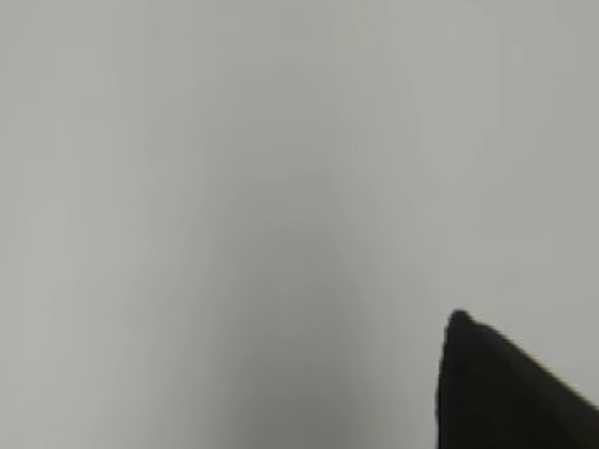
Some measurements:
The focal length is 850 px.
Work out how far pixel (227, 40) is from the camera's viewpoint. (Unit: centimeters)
Approx. 43.4 cm
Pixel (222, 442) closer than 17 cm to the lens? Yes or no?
No
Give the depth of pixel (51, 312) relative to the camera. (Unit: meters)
Approx. 0.367 m
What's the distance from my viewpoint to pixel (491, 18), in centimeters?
Approx. 45.4 cm
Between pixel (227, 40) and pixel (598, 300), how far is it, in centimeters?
Approx. 21.5 cm
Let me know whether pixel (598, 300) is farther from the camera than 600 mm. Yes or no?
No
